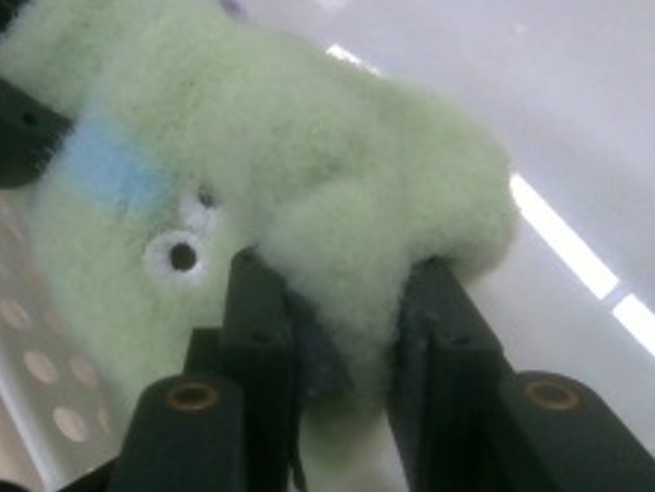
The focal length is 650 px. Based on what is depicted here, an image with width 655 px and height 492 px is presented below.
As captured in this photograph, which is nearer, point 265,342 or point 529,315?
point 265,342

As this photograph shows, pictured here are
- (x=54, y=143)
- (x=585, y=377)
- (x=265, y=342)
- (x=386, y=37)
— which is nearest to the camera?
(x=265, y=342)

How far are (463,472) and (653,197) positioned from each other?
4.07 inches

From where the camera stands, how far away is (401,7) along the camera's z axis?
18.1 centimetres

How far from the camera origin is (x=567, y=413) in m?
0.067

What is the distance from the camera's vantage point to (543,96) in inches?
6.52

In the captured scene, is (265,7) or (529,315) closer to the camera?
(529,315)

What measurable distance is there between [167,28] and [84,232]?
32 millimetres

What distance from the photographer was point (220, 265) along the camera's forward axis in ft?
0.300

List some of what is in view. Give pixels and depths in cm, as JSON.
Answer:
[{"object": "toy", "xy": [268, 161], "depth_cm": 8.5}]

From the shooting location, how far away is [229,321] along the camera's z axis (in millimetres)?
76

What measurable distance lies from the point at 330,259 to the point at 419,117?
27 mm

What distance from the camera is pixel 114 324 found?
0.092 meters

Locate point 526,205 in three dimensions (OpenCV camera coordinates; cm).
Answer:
(4.7, -1.0, 16.0)

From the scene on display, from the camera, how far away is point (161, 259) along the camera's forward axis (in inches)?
3.63

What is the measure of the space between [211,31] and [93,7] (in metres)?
0.022

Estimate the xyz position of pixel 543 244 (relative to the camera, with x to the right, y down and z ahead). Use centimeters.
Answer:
(5.0, 0.0, 15.6)

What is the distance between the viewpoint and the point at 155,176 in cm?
9.1
